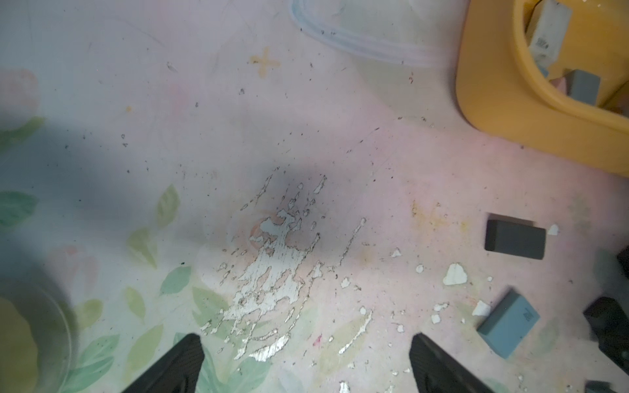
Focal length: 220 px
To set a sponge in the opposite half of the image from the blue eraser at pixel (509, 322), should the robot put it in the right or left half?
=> left
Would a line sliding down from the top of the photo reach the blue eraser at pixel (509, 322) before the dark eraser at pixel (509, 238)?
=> no
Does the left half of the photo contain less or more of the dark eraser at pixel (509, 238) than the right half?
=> less
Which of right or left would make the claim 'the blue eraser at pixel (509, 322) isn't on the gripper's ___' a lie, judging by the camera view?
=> right
